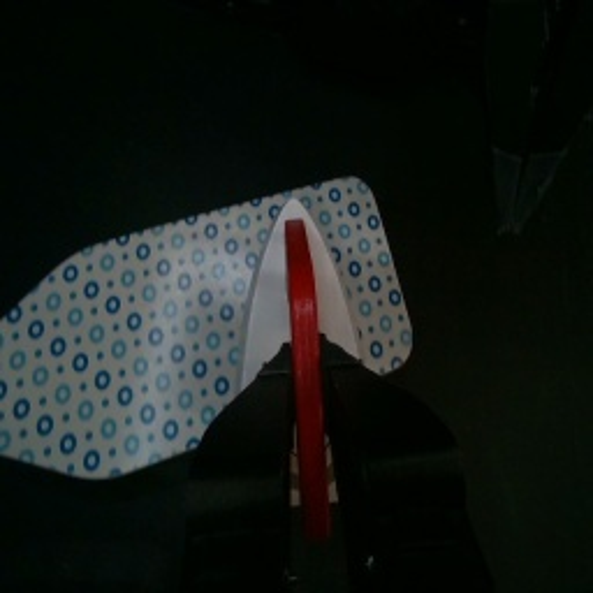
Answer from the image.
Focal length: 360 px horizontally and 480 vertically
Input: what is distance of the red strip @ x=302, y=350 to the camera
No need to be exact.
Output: About 114 millimeters.
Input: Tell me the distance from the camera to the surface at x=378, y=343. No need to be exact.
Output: 257 millimeters, roughly.
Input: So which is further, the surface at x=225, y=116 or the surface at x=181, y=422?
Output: The surface at x=225, y=116 lies farther out.
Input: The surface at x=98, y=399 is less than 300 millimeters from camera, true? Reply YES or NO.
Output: YES
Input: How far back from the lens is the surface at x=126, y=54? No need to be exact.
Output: 289 millimeters, roughly.
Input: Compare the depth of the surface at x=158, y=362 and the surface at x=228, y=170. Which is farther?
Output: The surface at x=228, y=170, by depth.
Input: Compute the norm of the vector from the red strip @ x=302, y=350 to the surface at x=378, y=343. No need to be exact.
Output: That's roughly 154 millimeters.
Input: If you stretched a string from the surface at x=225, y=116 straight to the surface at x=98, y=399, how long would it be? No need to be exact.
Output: approx 182 millimeters
